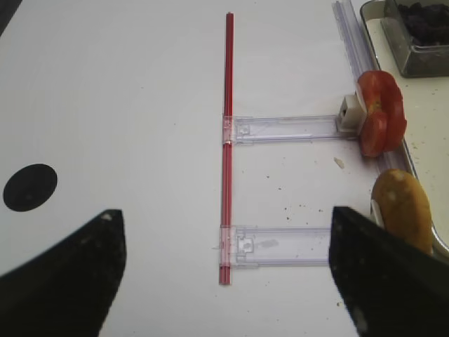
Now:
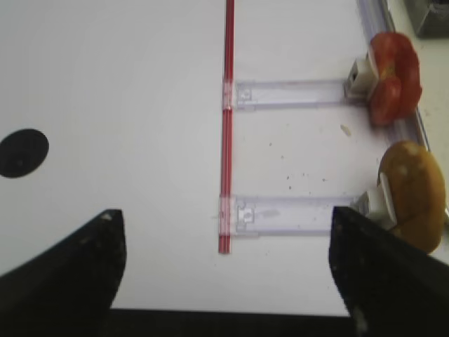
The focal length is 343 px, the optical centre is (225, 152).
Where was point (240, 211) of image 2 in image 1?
[240, 242]
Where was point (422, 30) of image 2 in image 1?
[406, 70]
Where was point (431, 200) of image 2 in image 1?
[419, 222]
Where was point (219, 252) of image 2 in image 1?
[220, 283]
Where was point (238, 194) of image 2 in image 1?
[238, 225]
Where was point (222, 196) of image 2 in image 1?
[222, 226]
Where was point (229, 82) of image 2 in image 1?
[229, 118]
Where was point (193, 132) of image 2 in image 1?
[195, 166]
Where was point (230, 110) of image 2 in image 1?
[230, 144]
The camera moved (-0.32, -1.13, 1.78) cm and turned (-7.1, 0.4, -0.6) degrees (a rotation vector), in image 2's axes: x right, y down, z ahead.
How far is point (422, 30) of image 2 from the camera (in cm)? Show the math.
In image 1: (406, 70)
Lens distortion: small
With the camera's turn undone = (406, 70) rotated by (7.1, -0.4, 0.6) degrees = (411, 26)
Disparity in x = 411 - 422 = -11 px
Pixels from centre = 411 - 225 = 186 px
Depth = (focal length · move right - pixels from centre · move ahead) / disparity = (343 · (-0.32) - 186 · 1.78) / (-11) = (-109.76 - 331.08) / (-11) = -440.84 / (-11) = 40.1 cm
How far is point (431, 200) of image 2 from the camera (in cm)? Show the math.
In image 1: (419, 222)
Lens distortion: small
With the camera's turn undone = (419, 222) rotated by (7.1, -0.4, 0.6) degrees = (412, 180)
Disparity in y = 180 - 200 = -20 px
Pixels from centre = 180 - 152 = 28 px
Depth = (focal length · move down - pixels from centre · move ahead) / disparity = (343 · (-1.13) - 28 · 1.78) / (-20) = (-387.59 - 49.84) / (-20) = -437.43 / (-20) = 21.9 cm
